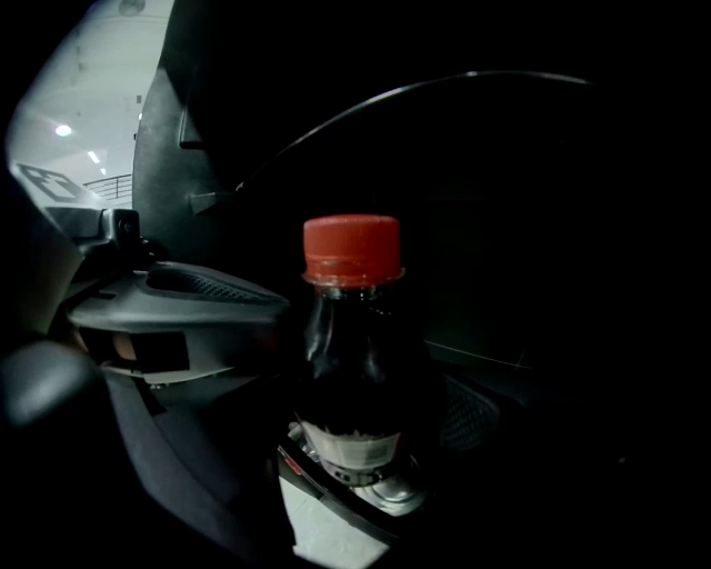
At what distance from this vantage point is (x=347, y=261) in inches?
2.71
